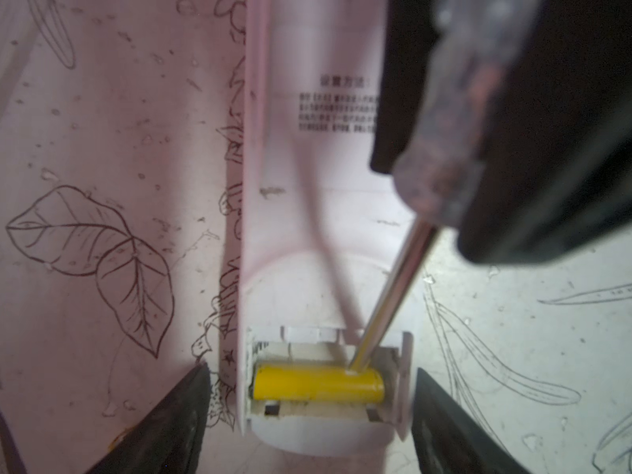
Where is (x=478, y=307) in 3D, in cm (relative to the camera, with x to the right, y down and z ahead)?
(5.9, 2.4, 10.0)

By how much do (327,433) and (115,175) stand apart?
10.6 cm

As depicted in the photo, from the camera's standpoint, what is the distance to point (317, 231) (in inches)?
3.04

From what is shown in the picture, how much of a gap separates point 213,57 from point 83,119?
48 millimetres

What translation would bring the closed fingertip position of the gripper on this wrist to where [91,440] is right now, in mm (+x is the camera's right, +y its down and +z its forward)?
(-79, 21, 2)

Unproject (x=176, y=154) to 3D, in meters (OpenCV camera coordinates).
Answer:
(-0.048, -0.027, 0.090)

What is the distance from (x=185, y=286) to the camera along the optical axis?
0.308 ft

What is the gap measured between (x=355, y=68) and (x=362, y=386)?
8.9cm

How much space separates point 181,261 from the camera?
93 mm

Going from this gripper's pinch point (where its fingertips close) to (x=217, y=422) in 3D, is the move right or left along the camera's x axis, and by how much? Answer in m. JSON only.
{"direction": "left", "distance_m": 0.032}

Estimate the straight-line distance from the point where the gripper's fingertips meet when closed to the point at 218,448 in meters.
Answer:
0.041

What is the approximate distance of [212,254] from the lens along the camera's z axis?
9.3cm

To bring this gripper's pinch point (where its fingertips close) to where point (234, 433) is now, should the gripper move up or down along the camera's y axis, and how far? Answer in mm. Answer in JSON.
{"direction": "down", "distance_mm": 19}

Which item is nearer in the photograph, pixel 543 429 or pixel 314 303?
pixel 314 303

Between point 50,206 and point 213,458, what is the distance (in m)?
0.103

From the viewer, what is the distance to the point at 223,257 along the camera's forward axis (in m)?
0.094

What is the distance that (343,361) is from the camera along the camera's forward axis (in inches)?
3.75

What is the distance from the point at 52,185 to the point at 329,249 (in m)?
0.097

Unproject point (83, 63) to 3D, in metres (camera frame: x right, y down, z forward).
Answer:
(-0.078, -0.055, 0.086)

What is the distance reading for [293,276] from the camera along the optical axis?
0.077 metres

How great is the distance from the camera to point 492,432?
10.5 centimetres

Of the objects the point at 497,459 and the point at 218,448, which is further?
the point at 218,448

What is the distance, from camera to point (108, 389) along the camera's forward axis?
9.6 cm

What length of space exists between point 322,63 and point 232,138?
0.037 m
